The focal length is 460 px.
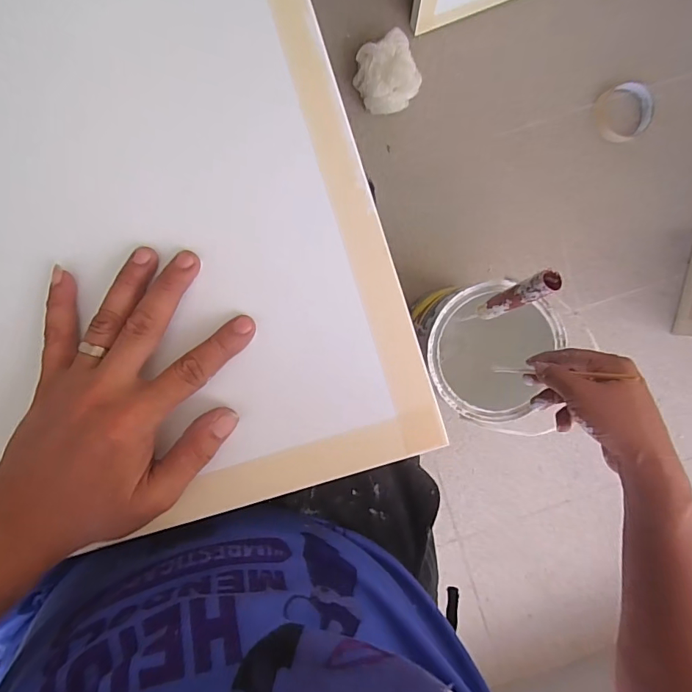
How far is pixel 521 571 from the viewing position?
30.69 inches

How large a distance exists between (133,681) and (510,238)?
70.8 cm

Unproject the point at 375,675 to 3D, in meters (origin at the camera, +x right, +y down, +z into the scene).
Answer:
(0.014, 0.156, 0.216)

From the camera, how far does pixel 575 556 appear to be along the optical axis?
764mm

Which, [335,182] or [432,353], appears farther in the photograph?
[432,353]

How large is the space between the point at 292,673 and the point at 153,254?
24.2 centimetres

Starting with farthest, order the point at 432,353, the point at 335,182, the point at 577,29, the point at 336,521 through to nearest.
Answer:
the point at 577,29, the point at 432,353, the point at 336,521, the point at 335,182

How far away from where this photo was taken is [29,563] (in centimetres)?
25.3

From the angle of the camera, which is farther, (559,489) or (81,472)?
(559,489)

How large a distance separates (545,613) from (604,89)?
0.86 meters

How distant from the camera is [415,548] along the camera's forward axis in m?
0.37

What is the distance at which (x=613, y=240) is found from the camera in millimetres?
746

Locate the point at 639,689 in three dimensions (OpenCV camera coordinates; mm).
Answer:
(219, 256, 340)

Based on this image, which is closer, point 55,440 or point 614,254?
point 55,440

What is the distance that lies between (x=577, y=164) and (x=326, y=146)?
600 mm

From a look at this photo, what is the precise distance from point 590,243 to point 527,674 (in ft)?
2.41

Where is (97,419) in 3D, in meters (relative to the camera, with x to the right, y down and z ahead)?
(-0.137, 0.040, 0.251)

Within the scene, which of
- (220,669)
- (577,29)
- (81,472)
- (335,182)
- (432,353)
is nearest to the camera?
(220,669)

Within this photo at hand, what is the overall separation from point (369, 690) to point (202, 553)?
0.387ft

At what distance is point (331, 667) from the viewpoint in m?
0.22

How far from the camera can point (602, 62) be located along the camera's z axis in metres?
0.71

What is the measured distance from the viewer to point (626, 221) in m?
0.74

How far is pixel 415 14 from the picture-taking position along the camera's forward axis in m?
0.66
